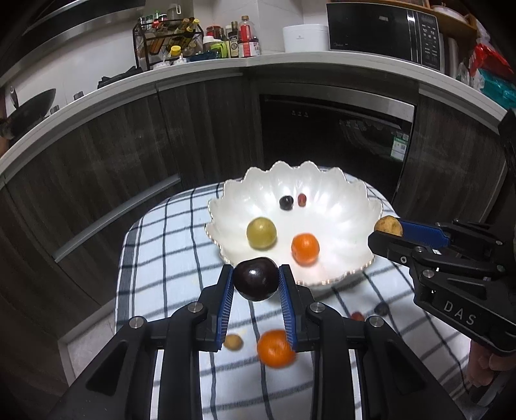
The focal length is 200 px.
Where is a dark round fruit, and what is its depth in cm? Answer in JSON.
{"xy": [255, 277], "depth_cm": 10.9}
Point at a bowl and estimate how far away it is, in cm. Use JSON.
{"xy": [339, 213], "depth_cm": 35.8}
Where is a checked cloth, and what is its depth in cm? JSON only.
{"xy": [169, 258], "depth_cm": 32.1}
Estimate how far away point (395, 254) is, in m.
0.106
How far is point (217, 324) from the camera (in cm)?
7.2
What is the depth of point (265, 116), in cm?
75.4
